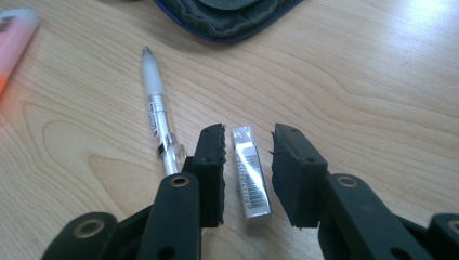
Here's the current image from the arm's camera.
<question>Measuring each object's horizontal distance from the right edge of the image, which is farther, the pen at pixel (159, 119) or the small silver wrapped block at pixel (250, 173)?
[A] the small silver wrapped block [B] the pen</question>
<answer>B</answer>
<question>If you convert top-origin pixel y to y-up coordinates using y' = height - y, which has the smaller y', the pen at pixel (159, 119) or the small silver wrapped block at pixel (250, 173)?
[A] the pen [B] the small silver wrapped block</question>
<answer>B</answer>
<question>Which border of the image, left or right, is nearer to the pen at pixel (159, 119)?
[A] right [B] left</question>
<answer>B</answer>
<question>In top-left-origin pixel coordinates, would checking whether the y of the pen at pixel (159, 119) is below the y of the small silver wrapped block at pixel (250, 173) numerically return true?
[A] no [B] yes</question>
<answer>B</answer>
